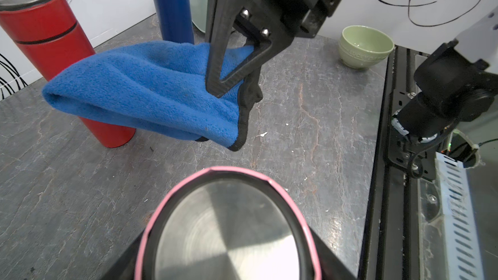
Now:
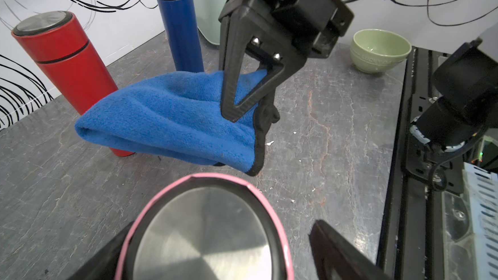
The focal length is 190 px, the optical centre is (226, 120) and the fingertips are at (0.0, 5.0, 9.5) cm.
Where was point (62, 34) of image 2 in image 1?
[48, 12]
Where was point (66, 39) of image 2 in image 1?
[52, 17]
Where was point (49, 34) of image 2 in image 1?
[32, 11]
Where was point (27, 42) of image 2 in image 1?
[5, 18]
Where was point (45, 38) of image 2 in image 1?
[27, 15]
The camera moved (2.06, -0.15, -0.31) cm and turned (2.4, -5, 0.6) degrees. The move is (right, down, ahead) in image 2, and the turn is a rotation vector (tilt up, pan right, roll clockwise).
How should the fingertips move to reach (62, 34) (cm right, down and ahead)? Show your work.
In image 1: (48, 12)
Lens distortion: small
With the camera's turn undone = (48, 12) rotated by (-2.4, 5, -0.6) degrees = (79, 31)
Parallax in x = 79 - 62 = 17 px
Pixels from centre = 79 - 226 = -147 px
Depth = (focal length * move right - pixels from centre * move ahead) / parallax = (190 * 2.06 - (-147) * (-0.31)) / 17 = (391.4 - 45.57) / 17 = 345.83 / 17 = 20.3 cm
Right of the camera: about -17.5 cm
Down from the camera: about -8.7 cm
Offset = (right, down, depth) - fingertips = (-17.5, -8.7, 20.3) - (0.0, 5.0, 9.5) = (-17.5, -13.7, 10.8) cm
Would closing now pinch that exact spot? no
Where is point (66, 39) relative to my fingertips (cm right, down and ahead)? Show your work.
In image 1: (52, 17)
Lens distortion: small
With the camera's turn undone = (52, 17) rotated by (-2.4, 5, -0.6) degrees = (82, 35)
Parallax in x = 82 - 66 = 16 px
Pixels from centre = 82 - 226 = -144 px
Depth = (focal length * move right - pixels from centre * move ahead) / parallax = (190 * 2.06 - (-144) * (-0.31)) / 16 = (391.4 - 44.64) / 16 = 346.76 / 16 = 21.7 cm
Right of the camera: about -18.2 cm
Down from the camera: about -8.7 cm
Offset = (right, down, depth) - fingertips = (-18.2, -8.7, 21.7) - (0.0, 5.0, 9.5) = (-18.2, -13.7, 12.2) cm
Would closing now pinch that exact spot? no
